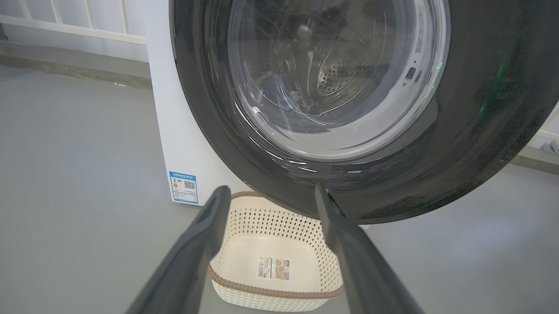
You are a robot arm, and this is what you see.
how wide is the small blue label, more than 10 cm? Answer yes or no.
No.
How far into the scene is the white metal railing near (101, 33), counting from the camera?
91.5 cm.
